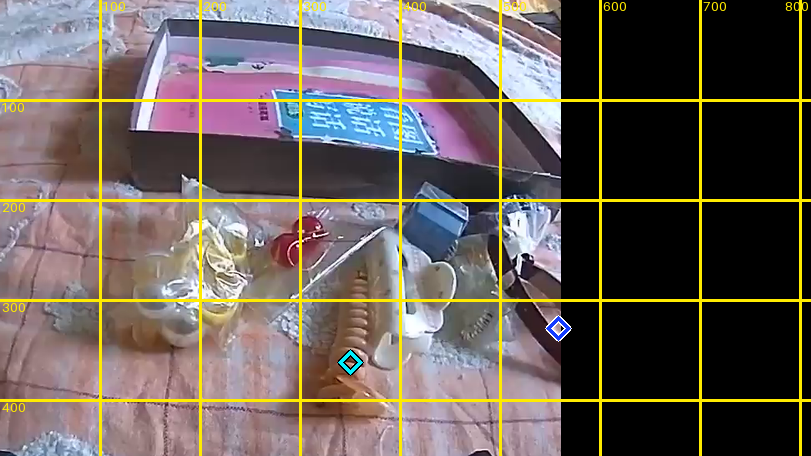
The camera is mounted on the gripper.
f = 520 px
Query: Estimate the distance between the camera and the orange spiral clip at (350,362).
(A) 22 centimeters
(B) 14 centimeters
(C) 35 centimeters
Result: (A)
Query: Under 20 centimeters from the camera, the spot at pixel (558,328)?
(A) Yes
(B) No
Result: (B)
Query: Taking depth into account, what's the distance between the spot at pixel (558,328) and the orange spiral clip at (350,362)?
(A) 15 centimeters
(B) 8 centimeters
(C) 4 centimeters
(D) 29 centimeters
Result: (A)
